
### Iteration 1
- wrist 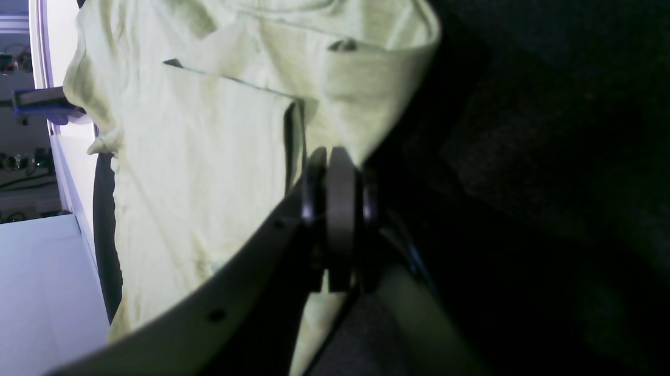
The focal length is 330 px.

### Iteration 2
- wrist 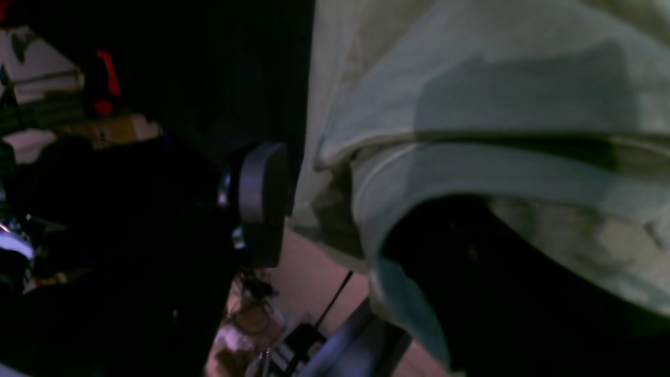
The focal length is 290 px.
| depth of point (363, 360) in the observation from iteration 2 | 24 centimetres. |
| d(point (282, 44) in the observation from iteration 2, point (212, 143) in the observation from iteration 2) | 14 centimetres. |
